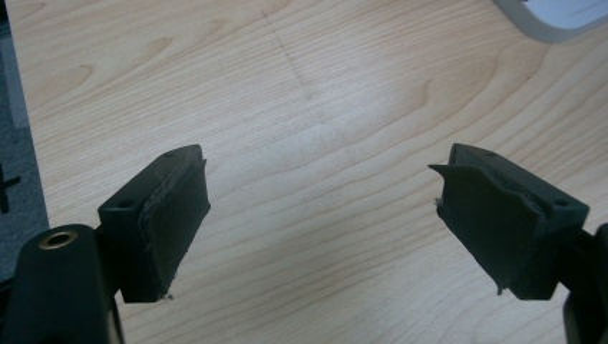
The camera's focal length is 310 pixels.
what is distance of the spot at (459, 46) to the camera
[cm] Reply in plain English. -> The spot at (459, 46) sits 19.9 centimeters from the camera.
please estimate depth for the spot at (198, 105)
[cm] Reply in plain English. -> The depth of the spot at (198, 105) is 18.3 centimeters.
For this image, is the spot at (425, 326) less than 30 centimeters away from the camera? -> yes
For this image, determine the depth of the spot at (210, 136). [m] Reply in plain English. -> The z-distance from the camera to the spot at (210, 136) is 0.177 meters.
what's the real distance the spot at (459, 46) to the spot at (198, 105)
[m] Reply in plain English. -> Going straight from the spot at (459, 46) to the spot at (198, 105) covers 0.168 meters.
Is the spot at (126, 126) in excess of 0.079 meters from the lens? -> yes
